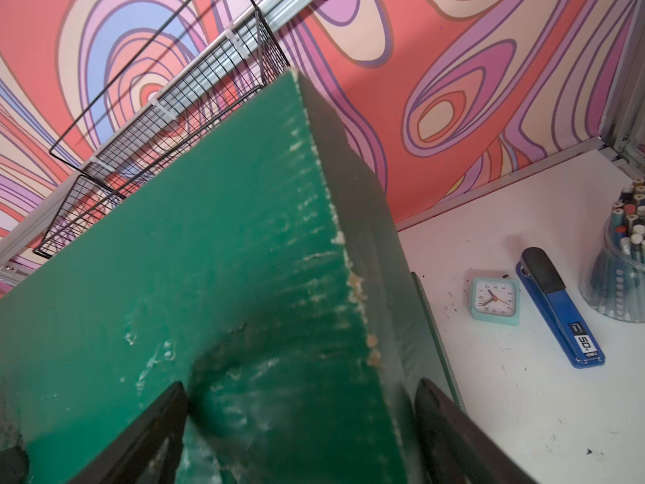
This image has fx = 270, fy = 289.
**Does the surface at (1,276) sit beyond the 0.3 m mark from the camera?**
yes

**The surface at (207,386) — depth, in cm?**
8.8 cm

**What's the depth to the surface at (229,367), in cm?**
8.5 cm

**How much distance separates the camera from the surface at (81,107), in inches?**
15.0 in

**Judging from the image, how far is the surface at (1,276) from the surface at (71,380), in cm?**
74.0 cm

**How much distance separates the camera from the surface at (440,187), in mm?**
571 mm

